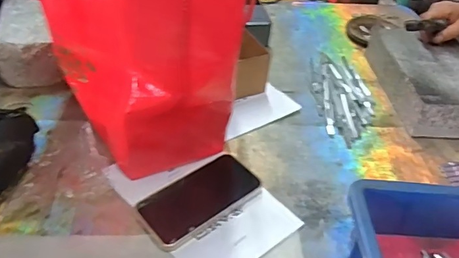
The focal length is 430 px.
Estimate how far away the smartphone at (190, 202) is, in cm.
52.4
